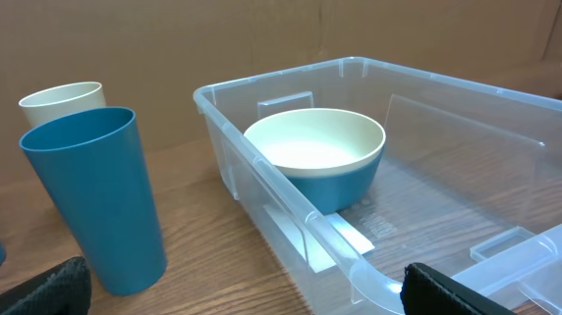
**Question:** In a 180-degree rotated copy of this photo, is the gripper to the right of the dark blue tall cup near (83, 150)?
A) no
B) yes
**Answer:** A

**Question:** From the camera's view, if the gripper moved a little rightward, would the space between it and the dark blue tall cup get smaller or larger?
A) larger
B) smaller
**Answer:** A

